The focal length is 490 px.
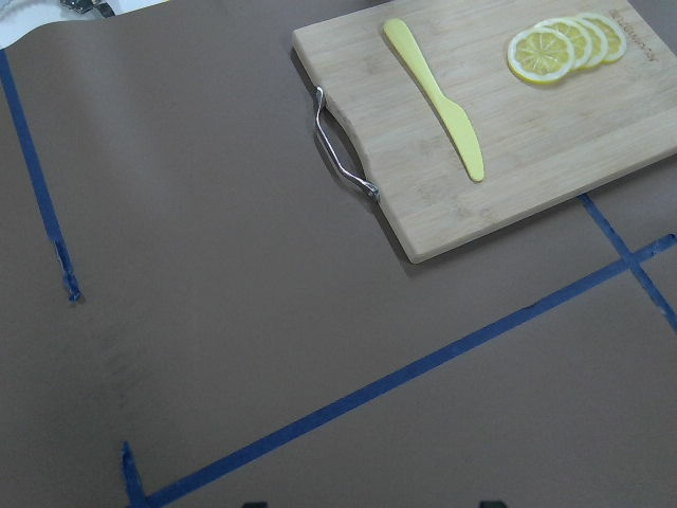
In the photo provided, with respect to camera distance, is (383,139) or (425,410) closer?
(425,410)

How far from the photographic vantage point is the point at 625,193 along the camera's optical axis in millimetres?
413

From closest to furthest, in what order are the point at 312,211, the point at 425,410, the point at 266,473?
1. the point at 266,473
2. the point at 425,410
3. the point at 312,211

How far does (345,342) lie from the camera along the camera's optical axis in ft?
1.148

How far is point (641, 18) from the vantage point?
0.470 metres

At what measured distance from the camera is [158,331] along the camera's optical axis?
344 mm

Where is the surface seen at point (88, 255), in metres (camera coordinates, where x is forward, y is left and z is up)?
(0.361, 0.184, 0.001)

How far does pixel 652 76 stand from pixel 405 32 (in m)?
0.228

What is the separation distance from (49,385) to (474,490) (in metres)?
0.289

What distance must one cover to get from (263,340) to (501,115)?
0.269m

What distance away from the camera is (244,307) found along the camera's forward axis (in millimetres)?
355

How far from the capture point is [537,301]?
0.372 meters

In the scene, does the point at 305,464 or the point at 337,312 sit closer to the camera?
the point at 305,464

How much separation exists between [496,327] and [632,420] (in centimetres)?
11.1

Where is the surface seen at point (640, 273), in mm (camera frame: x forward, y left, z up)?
(386, -237, -13)

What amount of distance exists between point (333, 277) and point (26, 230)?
0.758 feet

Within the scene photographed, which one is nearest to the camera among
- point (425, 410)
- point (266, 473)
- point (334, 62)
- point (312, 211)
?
point (266, 473)

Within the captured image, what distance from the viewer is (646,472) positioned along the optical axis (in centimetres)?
33.2

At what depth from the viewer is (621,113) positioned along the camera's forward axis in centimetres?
42.5

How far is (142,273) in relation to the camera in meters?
0.359

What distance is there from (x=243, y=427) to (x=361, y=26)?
1.139 ft

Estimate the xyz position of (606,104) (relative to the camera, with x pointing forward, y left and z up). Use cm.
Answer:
(42.8, -23.3, 13.3)
